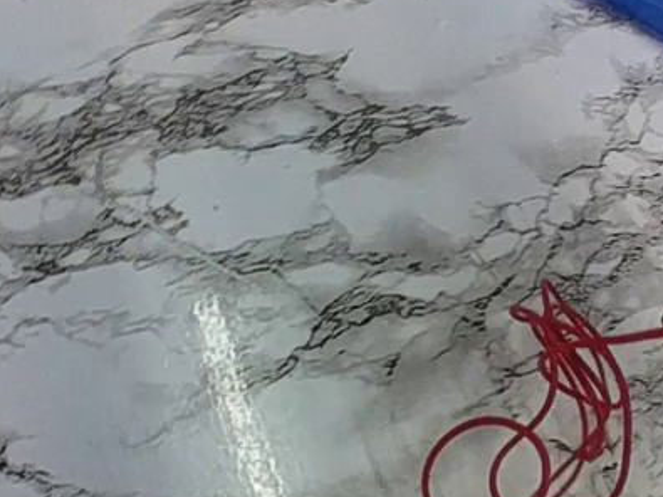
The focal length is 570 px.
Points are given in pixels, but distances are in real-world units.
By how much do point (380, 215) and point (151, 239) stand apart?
7.8cm

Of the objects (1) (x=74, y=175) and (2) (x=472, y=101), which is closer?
(1) (x=74, y=175)

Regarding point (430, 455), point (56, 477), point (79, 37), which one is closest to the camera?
point (56, 477)

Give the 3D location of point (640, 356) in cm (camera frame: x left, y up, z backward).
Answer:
(-11.8, -4.0, -19.1)

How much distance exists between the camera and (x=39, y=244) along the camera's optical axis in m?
0.167

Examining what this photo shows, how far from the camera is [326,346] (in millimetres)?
169

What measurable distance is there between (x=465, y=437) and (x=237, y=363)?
0.073m

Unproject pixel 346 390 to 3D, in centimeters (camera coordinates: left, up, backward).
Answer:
(-0.4, -4.2, -16.4)

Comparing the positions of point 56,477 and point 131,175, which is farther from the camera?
point 131,175

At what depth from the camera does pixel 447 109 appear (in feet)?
0.760

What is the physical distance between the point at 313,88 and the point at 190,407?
13.2 centimetres

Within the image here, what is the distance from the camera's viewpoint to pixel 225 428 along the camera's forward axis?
15.1 cm

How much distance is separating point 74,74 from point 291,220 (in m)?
0.108

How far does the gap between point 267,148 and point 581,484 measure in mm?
159

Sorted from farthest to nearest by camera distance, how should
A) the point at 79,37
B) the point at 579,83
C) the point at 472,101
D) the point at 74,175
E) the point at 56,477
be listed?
the point at 579,83
the point at 472,101
the point at 79,37
the point at 74,175
the point at 56,477

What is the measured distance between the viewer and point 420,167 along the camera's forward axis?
21.2 cm

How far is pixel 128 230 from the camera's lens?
0.574 feet

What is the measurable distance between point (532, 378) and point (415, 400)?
0.044 m

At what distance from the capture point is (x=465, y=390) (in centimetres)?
17.1

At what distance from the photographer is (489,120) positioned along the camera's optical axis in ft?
0.770

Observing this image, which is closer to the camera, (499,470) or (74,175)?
(499,470)

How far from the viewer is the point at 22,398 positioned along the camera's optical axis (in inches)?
5.62

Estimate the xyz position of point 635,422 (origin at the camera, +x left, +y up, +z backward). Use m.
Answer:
(-0.109, -0.061, -0.177)
